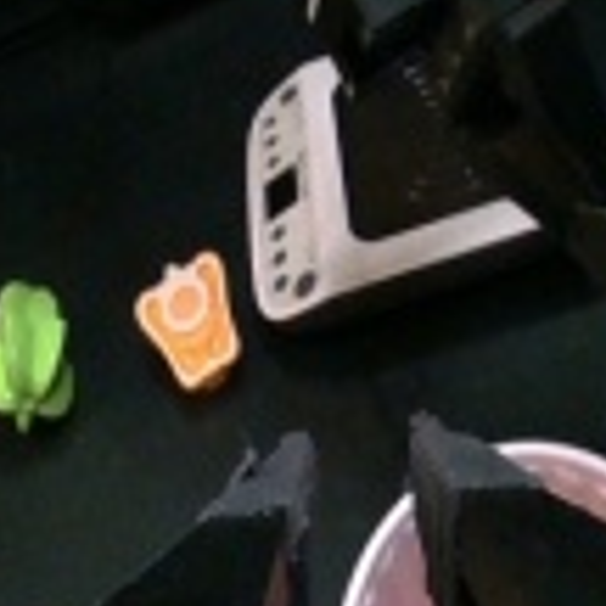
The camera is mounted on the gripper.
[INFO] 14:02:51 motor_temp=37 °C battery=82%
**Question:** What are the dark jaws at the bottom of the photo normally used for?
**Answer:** They are used for gripping and picking up objects.

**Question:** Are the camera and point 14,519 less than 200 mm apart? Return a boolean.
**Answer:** false

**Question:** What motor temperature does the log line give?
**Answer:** 37 °C

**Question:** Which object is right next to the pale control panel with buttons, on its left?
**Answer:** A small orange toy-like piece is just to the left of the control panel.

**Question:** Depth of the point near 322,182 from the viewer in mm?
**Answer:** around 514 mm

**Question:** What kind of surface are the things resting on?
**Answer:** A dark, plain surface

